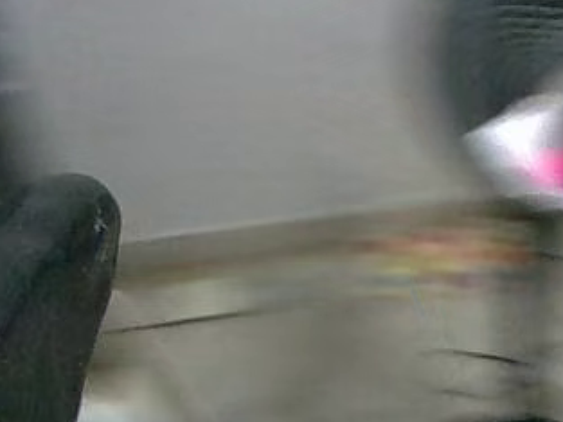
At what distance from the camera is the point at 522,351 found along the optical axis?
0.793 meters

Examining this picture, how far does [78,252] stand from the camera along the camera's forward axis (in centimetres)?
8.4

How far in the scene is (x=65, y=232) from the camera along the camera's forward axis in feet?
0.267

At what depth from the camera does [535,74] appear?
538mm

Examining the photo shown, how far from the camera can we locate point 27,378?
72 mm

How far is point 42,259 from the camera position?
0.246 feet

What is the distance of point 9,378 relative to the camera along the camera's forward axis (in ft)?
0.221

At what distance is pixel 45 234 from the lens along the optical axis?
8.0 centimetres

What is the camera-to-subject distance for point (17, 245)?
76 mm
